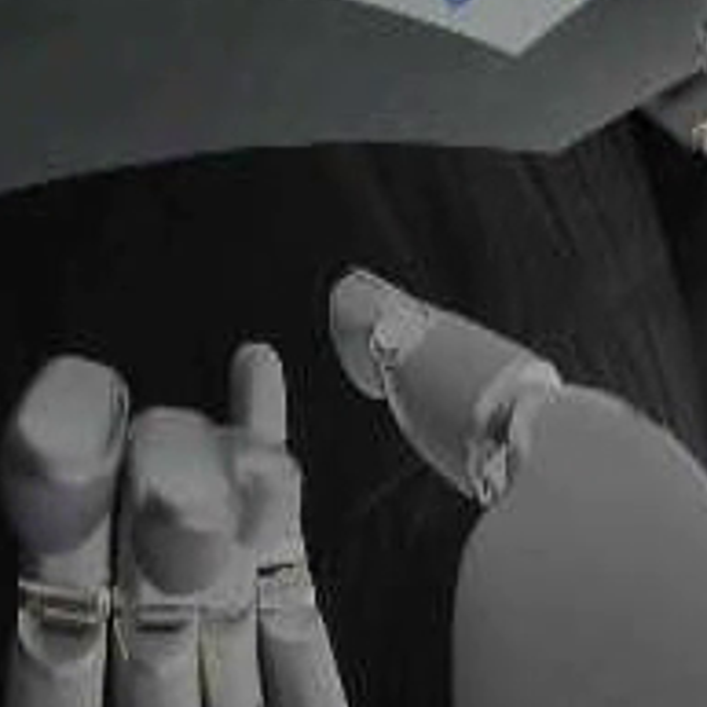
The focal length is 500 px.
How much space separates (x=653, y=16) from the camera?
0.40 meters

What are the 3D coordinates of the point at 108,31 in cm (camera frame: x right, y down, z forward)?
(-10.6, -11.8, 19.1)

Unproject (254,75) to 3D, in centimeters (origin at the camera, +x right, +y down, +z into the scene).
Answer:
(-5.8, -13.5, 28.2)

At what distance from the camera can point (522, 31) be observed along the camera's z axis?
1.164 feet

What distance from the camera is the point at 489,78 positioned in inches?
17.01

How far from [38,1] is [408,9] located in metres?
0.20

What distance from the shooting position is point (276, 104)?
32.4 cm

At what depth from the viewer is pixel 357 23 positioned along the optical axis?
0.28 meters

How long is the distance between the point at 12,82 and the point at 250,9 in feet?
0.37

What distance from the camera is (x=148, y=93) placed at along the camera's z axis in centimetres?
24.5

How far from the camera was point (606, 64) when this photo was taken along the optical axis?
0.49 metres

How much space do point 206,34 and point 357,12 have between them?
0.290ft

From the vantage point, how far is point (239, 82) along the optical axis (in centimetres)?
28.1

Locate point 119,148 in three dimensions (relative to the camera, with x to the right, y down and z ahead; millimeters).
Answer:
(-138, -103, 273)

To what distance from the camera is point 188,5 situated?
0.20 metres

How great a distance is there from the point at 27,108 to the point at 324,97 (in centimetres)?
20.3
